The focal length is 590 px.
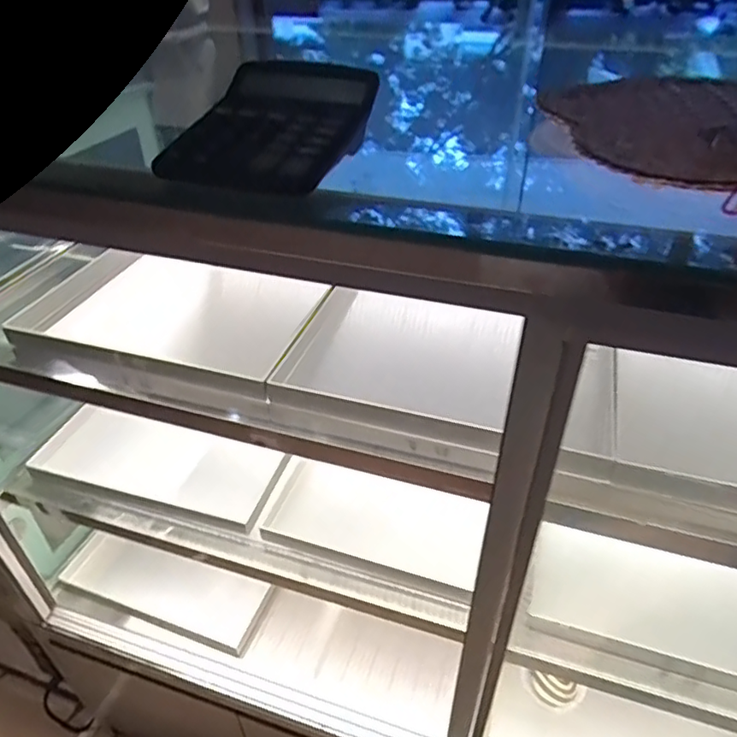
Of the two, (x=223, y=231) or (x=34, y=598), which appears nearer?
(x=223, y=231)

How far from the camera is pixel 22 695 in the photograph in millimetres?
1396

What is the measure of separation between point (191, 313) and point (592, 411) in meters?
1.004

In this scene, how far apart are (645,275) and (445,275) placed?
0.105 metres

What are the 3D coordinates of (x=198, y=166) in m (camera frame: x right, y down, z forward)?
(-0.110, -0.131, 0.379)

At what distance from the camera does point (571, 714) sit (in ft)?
2.870

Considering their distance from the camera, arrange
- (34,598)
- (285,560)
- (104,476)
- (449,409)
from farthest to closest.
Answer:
(104,476), (34,598), (285,560), (449,409)

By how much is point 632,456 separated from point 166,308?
1051 millimetres

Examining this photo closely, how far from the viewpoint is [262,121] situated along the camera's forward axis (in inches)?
16.07

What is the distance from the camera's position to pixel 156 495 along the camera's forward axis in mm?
1081

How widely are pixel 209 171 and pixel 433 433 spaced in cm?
30.7

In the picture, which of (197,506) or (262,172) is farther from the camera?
(197,506)

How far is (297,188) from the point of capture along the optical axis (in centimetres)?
35.8

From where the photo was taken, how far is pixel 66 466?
1089 mm

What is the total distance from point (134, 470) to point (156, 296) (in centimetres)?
45.2

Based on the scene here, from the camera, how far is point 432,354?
0.630 metres

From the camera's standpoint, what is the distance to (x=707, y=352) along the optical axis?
31.6 cm

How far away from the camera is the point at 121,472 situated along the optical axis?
1083 mm

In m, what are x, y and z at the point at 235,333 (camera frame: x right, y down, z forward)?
(-0.309, -0.083, 1.361)

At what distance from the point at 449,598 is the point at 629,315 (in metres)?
0.506

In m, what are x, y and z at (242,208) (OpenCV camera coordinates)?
(-0.082, -0.105, 0.383)

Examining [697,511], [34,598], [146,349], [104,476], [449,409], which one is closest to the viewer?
[697,511]

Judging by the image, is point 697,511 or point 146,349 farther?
point 146,349
